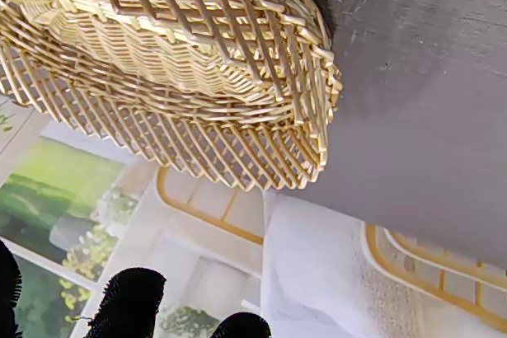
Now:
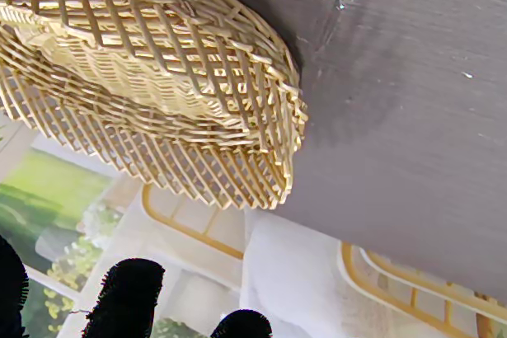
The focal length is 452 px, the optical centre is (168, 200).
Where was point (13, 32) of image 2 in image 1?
[19, 10]
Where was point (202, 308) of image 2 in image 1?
[222, 295]
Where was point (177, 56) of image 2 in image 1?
[202, 19]
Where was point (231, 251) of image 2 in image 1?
[250, 236]
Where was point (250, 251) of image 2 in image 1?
[270, 236]
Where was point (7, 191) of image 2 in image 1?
[19, 181]
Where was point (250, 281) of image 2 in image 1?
[270, 266]
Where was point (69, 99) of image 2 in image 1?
[80, 80]
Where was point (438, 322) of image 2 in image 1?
[468, 305]
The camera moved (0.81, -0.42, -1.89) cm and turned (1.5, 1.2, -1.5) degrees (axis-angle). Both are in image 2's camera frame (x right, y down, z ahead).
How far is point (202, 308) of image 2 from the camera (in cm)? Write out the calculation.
Match in image 1: (222, 295)
Lens distortion: small
Corrected for the turn = (222, 295) rotated by (-1.5, -1.2, 1.5) degrees = (210, 308)
Shift in x = 210 − 202 = 8 px, too small to triangulate
Depth ≈ 57.2 cm
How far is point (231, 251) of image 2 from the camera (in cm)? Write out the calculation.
Match in image 1: (250, 236)
Lens distortion: small
Corrected for the turn = (250, 236) rotated by (-1.5, -1.2, 1.5) degrees = (239, 250)
Shift in x = 239 − 231 = 8 px, too small to triangulate
Depth ≈ 59.3 cm
